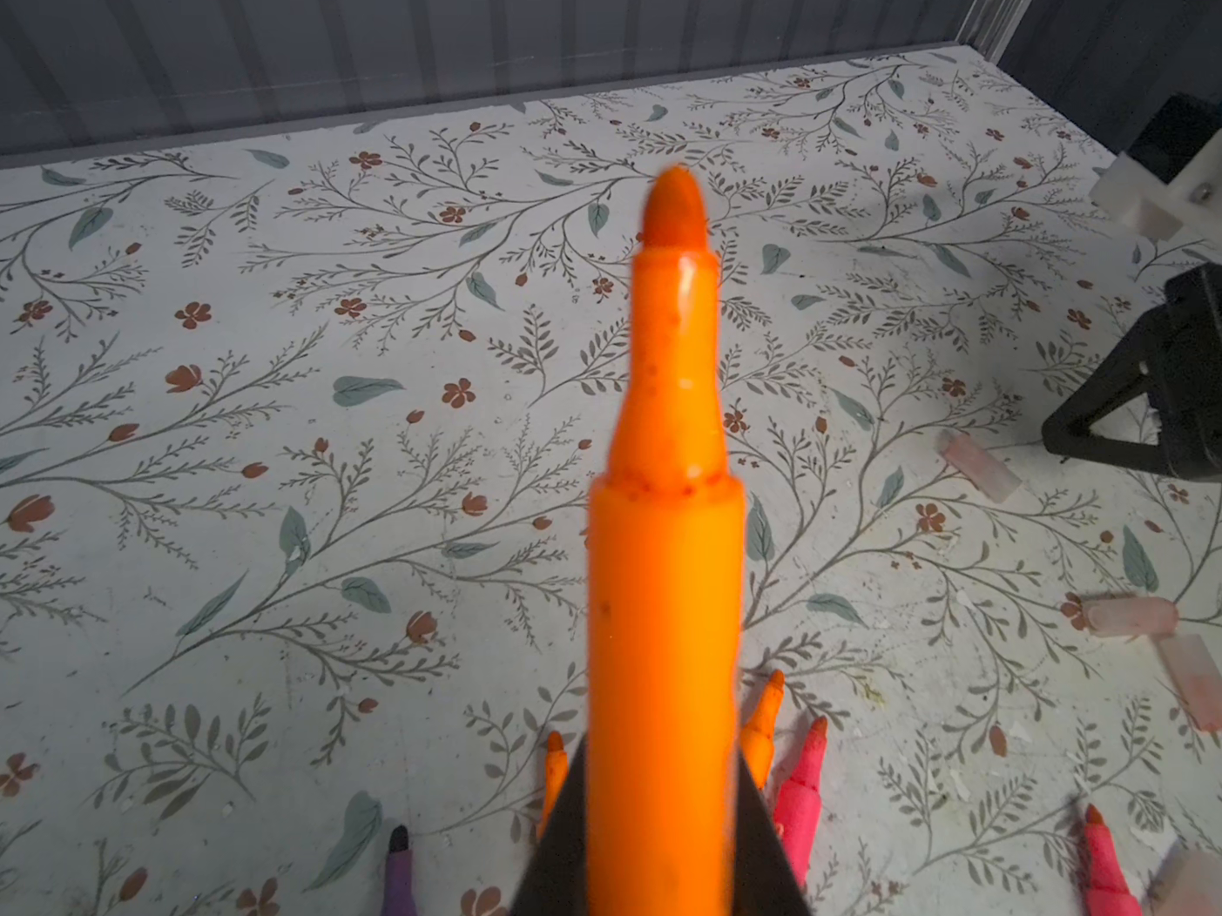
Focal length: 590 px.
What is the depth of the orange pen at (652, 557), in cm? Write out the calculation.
True size ≈ 1.4 cm
Opposite edges: (589, 557), (743, 558)
Size in the image = √((743 − 589)² + (558 − 557)²) = 154 px
Depth = focal length × true size / size in the image = 590 × 1.4 / 154 = 5.4 cm
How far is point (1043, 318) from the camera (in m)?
0.39
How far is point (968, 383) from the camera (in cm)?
34.7
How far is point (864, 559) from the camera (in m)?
0.28
